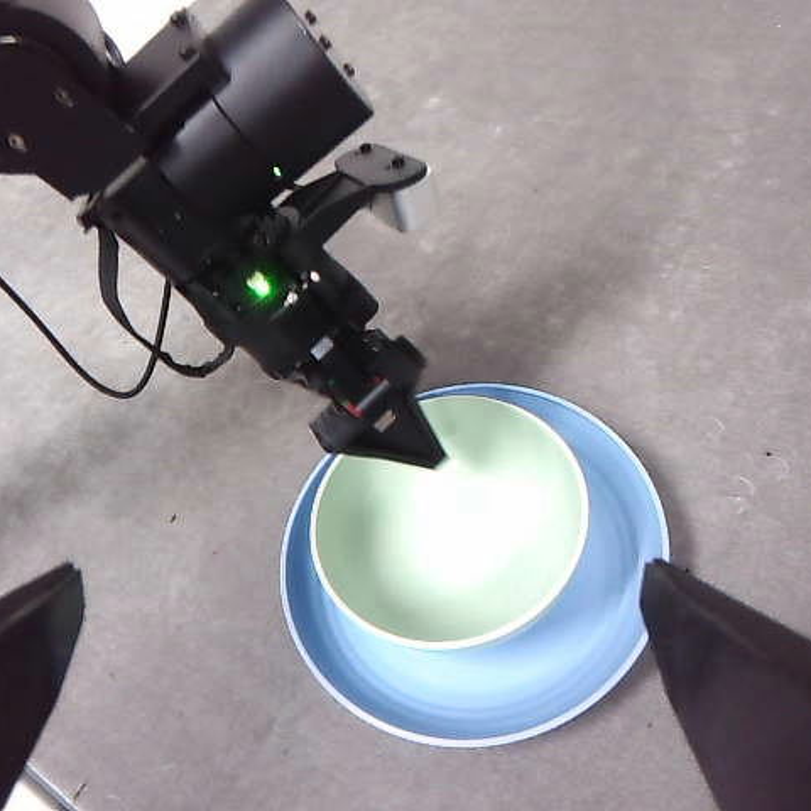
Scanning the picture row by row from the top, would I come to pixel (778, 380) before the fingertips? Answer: yes
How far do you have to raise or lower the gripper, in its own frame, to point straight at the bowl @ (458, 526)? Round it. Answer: down 14 cm
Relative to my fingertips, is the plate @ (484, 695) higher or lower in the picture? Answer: lower
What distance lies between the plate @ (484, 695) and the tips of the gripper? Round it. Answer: 27 cm
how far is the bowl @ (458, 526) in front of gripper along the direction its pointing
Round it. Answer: 26 cm
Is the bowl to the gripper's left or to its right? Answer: right
